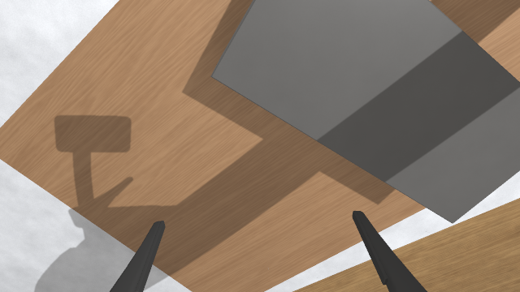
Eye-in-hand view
**If you want to line up with the box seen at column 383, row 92, is it a left or a right move?**
right

**How much more forward travel do the fingers need to be level with the box in cm? Roughly is fine.**
8 centimetres

**Up-down offset from the TCP line to the box, per the wrist camera in cm? Roughly is fine.**
up by 4 centimetres

